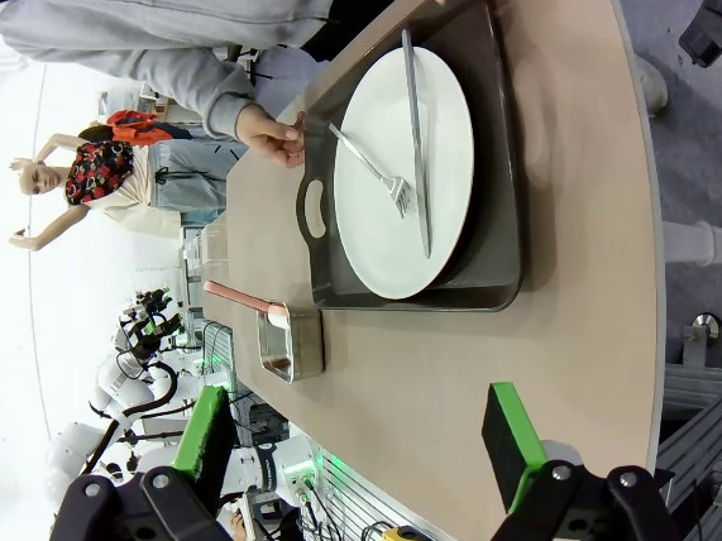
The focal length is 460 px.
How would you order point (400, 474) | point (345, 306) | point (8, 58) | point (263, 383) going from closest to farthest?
point (400, 474) < point (345, 306) < point (263, 383) < point (8, 58)

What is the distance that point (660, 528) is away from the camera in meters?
0.073

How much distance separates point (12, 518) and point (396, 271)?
5.029m

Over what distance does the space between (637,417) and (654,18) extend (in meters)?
1.196

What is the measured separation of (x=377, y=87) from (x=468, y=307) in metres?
0.274

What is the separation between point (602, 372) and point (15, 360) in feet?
15.275

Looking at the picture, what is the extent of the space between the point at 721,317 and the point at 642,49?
2.396ft

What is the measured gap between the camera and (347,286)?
608mm

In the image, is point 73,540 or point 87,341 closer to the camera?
point 73,540

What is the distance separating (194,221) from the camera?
3.179 meters

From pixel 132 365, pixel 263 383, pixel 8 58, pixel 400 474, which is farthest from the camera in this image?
pixel 8 58

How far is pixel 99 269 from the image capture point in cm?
386.3

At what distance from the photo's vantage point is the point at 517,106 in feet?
1.099

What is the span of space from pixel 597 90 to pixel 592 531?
0.913 feet

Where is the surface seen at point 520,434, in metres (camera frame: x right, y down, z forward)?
(0.043, 0.044, 0.113)

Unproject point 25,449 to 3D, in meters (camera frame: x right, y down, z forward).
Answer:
(-3.220, 1.698, 3.311)

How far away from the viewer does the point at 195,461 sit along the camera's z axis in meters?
0.107

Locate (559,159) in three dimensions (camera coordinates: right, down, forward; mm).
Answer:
(143, -80, 304)

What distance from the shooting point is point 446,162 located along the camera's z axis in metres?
0.392

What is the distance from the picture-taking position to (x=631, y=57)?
244mm

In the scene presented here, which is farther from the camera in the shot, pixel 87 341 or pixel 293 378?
pixel 87 341

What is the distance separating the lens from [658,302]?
242mm
